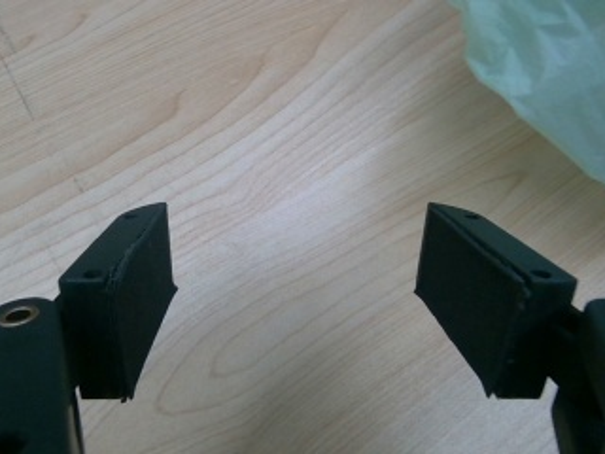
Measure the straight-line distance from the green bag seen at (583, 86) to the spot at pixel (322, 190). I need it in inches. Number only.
3.7
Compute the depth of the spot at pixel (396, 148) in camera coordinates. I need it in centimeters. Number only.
19.2
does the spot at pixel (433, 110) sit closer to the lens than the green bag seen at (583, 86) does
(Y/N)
N
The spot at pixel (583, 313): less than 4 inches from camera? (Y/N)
Y
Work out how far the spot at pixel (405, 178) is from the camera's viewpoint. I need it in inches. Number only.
7.2
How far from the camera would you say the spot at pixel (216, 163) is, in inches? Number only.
7.3
